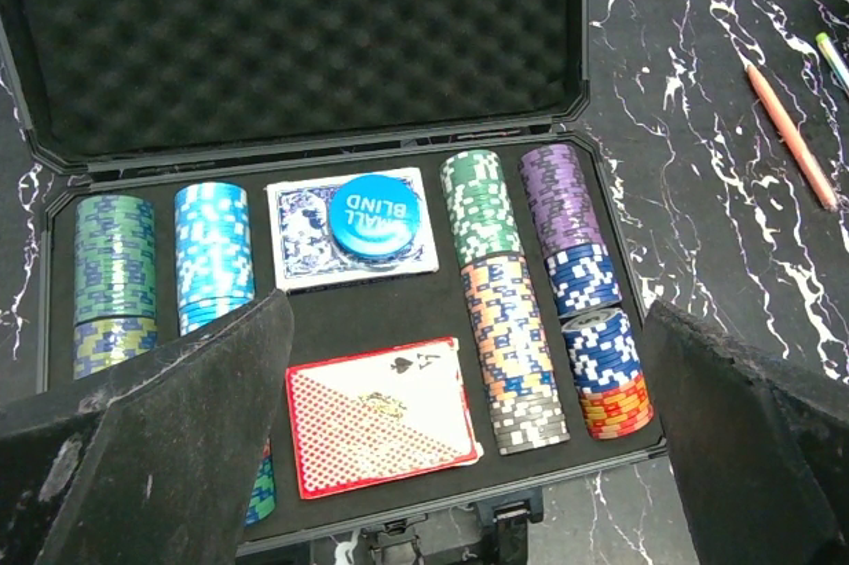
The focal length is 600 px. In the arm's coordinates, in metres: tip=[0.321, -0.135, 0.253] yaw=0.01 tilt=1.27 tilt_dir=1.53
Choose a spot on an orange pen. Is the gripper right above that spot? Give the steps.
Orange pen: pixel (816, 179)
Where the gripper would land: (411, 402)
Gap right in the picture ≈ 0.317 m
Gap up in the picture ≈ 0.184 m
Picture right, in the arm's axes = (cos(yaw), sin(yaw)) = (cos(0.01), sin(0.01)) = (1.000, 0.010)
Picture up, in the arm's axes = (-sin(yaw), cos(yaw)) = (-0.010, 1.000)
Move = gap right × picture right + gap up × picture up = 0.317 × (1.000, 0.010) + 0.184 × (-0.010, 1.000) = (0.315, 0.187) m
Goal = tip + move = (0.321, -0.135) + (0.315, 0.187) = (0.636, 0.052) m
Length of the move = √(0.315² + 0.187²) = 0.366 m
Lined up (within 0.02 m)? 0.366 ≥ 0.02, so no
